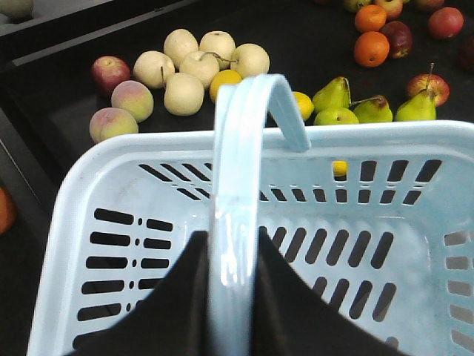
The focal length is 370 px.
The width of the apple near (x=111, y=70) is 0.070 m.
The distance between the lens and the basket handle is 0.116 m.
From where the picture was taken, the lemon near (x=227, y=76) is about 0.715 m away.
